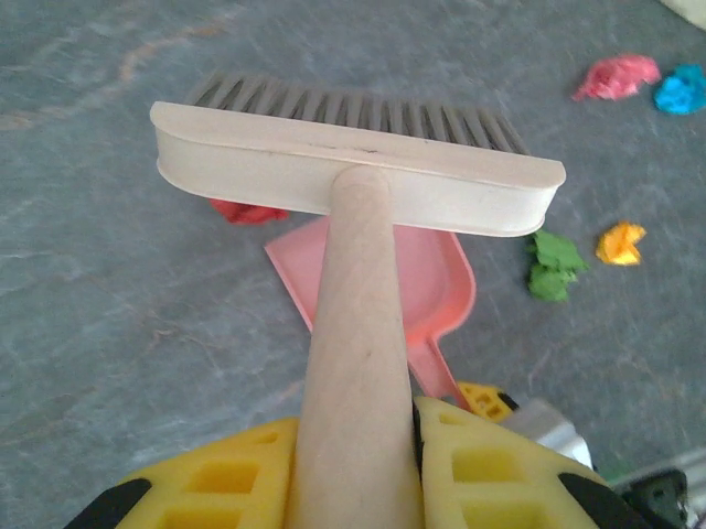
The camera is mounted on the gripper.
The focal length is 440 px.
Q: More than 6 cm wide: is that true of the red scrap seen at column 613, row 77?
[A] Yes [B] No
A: [B]
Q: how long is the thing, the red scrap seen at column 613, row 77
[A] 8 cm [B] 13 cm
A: [A]
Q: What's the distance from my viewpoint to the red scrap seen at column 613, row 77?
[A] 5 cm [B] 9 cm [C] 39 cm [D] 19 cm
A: [C]
